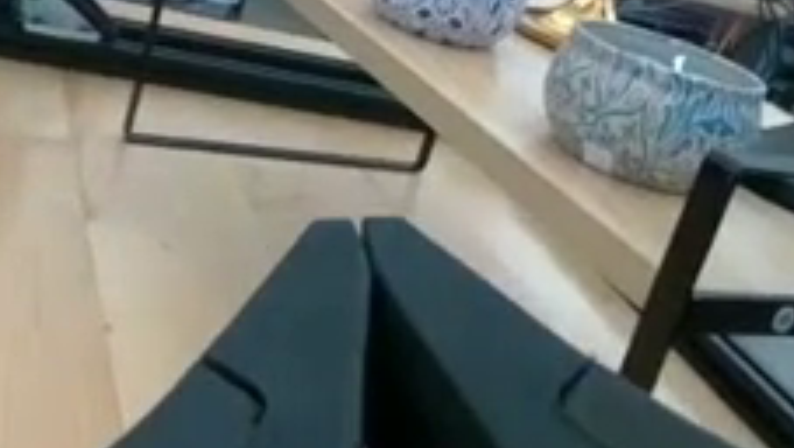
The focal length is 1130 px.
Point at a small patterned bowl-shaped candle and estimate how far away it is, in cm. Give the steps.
Pixel: (652, 99)
Edge pixels: (547, 75), (746, 141)
Size in the image = sqrt((746 - 547)^2 + (141 - 75)^2) = 210 px
Actual size: about 5.8 cm
Depth = focal length * actual size / size in the image = 1130 * 5.8 / 210 = 31.2 cm
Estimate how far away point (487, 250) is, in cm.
63.3
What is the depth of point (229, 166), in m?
0.650
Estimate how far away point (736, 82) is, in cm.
34.4
